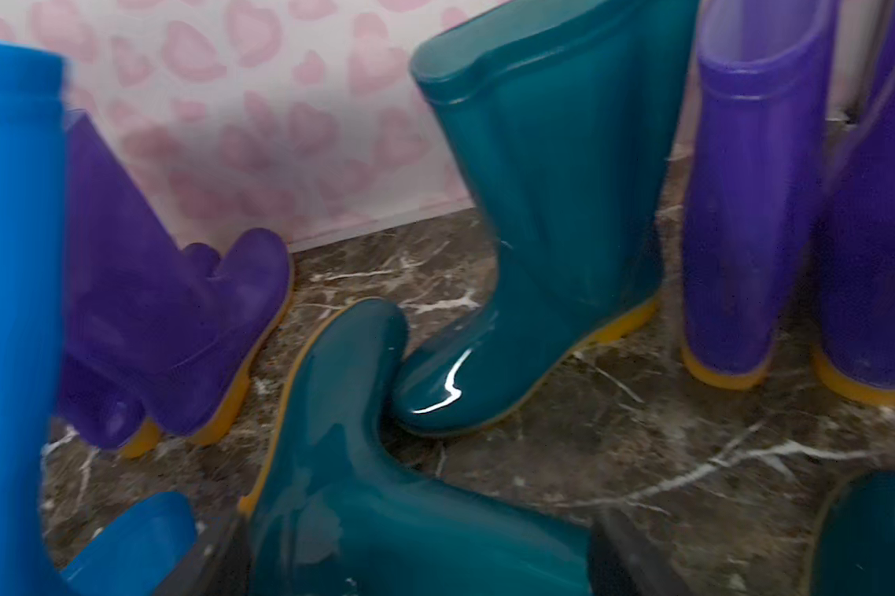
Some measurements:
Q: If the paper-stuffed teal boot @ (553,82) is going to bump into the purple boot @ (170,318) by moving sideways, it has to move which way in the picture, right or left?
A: left
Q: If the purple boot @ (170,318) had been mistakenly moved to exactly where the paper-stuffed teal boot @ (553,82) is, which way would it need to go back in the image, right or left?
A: left
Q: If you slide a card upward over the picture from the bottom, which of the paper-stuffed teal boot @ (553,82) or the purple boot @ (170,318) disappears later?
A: the paper-stuffed teal boot
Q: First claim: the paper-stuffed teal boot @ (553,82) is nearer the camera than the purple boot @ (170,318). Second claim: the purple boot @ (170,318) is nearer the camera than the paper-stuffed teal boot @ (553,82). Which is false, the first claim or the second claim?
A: the second claim
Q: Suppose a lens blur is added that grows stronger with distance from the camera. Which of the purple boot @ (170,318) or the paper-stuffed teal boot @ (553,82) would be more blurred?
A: the purple boot
